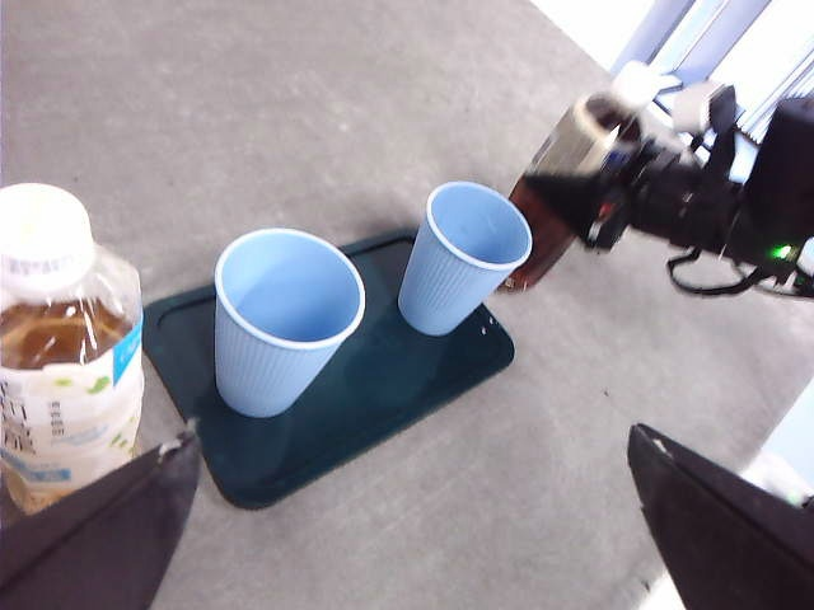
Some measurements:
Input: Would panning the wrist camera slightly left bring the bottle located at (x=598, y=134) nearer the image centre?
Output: no
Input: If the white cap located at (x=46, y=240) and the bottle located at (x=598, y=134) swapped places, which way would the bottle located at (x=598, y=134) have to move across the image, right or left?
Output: left
